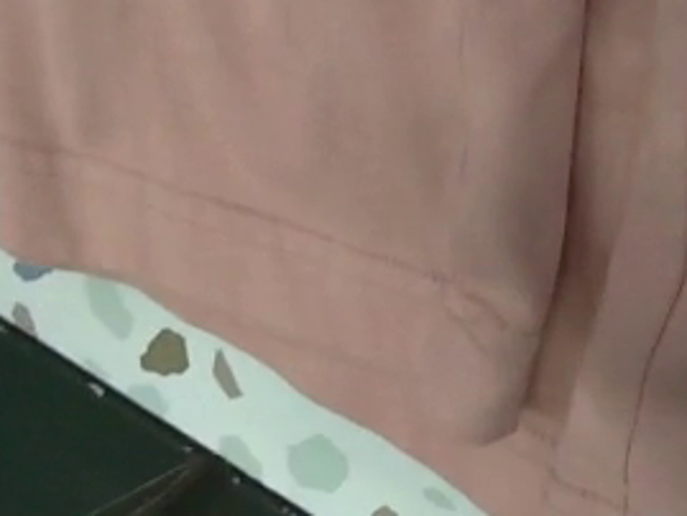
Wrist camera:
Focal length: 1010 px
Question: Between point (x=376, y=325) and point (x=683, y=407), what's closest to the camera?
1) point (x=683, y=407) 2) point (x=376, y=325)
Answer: 1

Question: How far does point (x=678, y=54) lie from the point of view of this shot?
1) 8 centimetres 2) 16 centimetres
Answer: 2

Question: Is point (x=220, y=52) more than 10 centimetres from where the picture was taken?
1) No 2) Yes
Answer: 2

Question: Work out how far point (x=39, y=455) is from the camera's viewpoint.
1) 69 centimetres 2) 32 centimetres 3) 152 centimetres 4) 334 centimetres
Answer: 2

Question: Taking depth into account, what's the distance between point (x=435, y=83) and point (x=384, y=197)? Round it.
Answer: 3 centimetres

